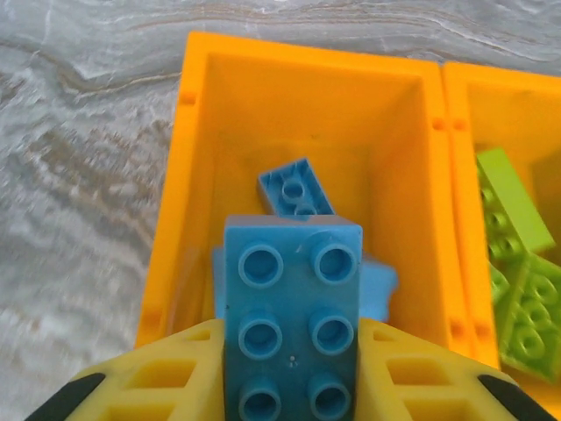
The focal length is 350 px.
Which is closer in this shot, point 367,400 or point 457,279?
point 367,400

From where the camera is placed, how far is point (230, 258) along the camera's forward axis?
7.6cm

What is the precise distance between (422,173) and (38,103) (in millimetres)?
235

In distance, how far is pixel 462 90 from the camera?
0.16m

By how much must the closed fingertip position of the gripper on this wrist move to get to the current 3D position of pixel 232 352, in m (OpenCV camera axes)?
(-0.013, -0.004, -0.017)

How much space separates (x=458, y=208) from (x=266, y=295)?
4.09 inches

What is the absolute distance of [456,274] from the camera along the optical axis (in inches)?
5.32

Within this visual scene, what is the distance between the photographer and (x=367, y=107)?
0.18m

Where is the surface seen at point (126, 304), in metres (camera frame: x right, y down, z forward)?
(-0.089, 0.052, 0.192)

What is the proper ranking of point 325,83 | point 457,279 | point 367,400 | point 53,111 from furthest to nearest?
point 53,111 > point 325,83 > point 457,279 > point 367,400

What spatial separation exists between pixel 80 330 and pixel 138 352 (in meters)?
0.14

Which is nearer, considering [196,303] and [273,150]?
[196,303]

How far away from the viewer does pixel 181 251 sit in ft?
0.43

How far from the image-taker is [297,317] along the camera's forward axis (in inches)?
3.04

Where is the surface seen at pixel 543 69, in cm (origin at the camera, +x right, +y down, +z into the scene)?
(20.8, -11.4, 27.5)

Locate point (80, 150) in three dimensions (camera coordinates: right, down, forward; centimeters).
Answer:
(-12.8, -3.8, 21.3)

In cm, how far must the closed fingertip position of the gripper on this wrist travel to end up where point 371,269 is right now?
7.7

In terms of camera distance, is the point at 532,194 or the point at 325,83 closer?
the point at 325,83

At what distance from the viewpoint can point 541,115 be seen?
18.5cm

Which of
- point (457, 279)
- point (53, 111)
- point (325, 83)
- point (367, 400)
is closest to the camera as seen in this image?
point (367, 400)

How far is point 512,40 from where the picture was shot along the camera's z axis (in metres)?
0.28

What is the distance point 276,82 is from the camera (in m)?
0.17

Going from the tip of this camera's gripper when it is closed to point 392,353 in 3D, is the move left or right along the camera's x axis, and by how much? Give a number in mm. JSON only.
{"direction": "right", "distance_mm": 21}

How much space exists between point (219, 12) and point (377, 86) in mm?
153

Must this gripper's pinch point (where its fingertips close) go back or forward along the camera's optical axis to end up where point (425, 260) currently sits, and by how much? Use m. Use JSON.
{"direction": "forward", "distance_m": 0.053}

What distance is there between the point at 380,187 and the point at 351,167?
0.099 ft

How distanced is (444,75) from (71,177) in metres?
0.21
